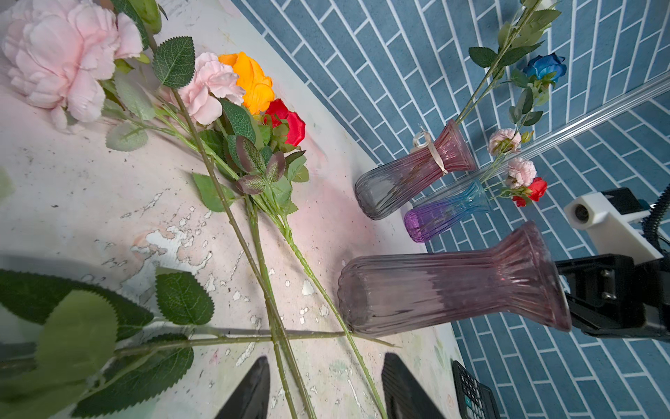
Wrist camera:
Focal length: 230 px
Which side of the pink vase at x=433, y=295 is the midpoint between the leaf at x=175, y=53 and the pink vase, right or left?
Left
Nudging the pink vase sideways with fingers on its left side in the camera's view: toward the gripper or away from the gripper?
Away from the gripper
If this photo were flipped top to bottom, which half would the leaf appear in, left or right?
Left
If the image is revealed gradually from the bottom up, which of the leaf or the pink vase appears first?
The pink vase
